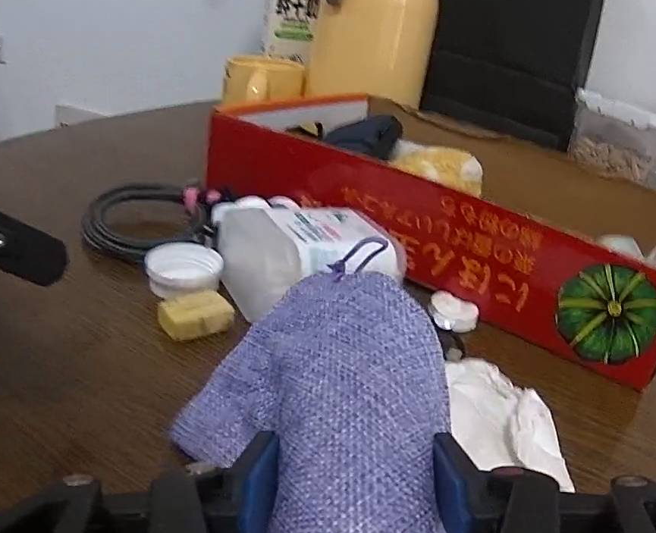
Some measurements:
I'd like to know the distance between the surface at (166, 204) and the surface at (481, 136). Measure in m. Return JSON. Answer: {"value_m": 0.289}
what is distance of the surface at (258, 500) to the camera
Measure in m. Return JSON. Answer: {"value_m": 0.101}
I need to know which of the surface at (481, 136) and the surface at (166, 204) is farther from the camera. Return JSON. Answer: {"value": "surface at (481, 136)"}
